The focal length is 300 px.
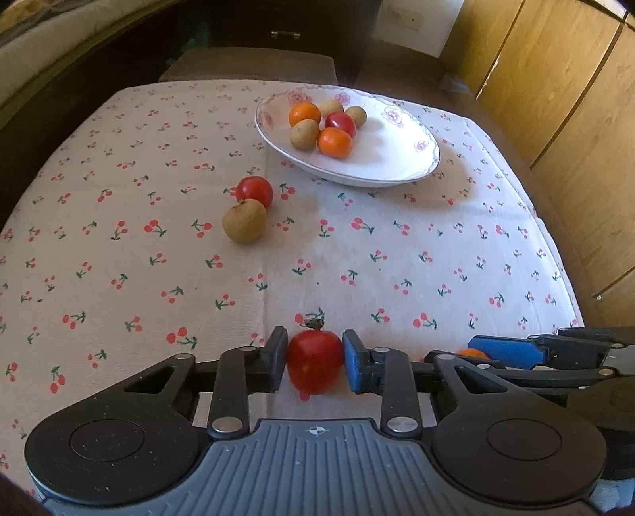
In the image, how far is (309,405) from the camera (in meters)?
0.155

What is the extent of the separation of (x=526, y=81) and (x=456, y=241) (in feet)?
2.775

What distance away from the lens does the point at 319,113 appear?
26.9cm

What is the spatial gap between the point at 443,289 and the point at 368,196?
0.336 ft

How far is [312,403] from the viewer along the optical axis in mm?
155

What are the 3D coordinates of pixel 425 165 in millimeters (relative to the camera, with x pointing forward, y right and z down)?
(254, 101, -97)

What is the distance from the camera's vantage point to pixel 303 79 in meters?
0.375

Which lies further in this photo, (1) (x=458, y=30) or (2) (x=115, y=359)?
(1) (x=458, y=30)

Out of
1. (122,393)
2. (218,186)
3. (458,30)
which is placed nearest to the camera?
(122,393)

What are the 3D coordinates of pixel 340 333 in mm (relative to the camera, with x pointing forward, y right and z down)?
(183, 14, 40)

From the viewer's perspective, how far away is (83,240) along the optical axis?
175mm

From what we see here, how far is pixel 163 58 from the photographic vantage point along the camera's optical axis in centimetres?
49.7

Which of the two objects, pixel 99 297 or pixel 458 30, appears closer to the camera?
pixel 99 297

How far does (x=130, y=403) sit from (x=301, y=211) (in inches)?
7.54

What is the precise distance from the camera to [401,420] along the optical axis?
0.061 metres

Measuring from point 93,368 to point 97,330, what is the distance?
0.025 metres

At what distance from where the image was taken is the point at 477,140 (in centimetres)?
36.9

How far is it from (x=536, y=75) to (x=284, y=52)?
2.469 ft

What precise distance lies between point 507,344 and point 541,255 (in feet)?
0.570

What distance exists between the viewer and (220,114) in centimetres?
29.6

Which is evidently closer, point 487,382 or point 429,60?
point 487,382

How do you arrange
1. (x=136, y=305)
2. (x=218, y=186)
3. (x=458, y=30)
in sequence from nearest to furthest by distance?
(x=136, y=305) → (x=218, y=186) → (x=458, y=30)

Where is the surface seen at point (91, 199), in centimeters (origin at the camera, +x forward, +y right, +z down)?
(19.5, -19.4, -6.0)
